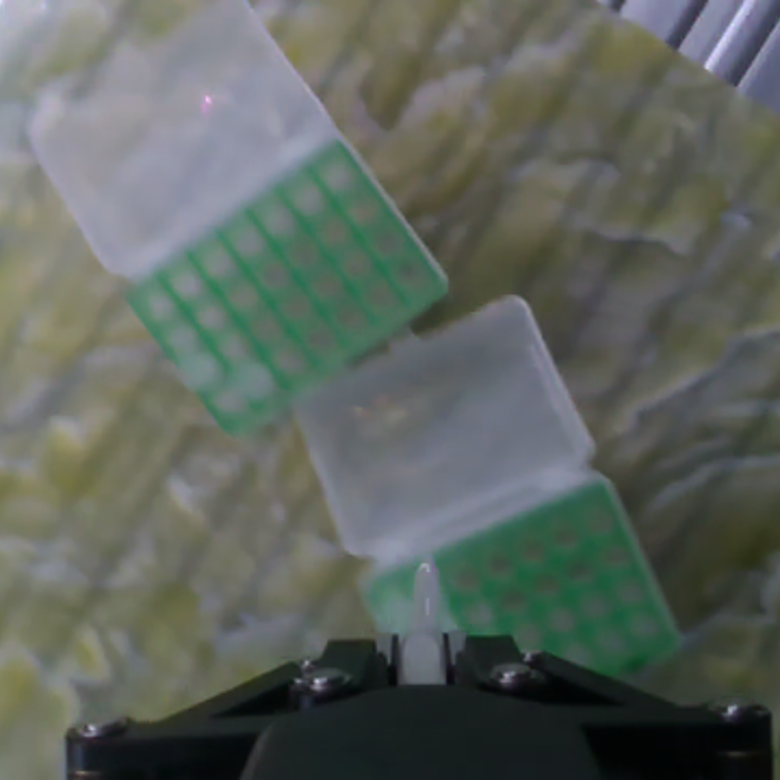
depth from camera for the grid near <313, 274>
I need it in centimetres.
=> Estimated at 43.8 centimetres.
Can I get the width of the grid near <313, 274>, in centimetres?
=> The grid near <313, 274>: about 8.2 centimetres.
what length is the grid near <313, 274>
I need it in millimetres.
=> 119 millimetres.
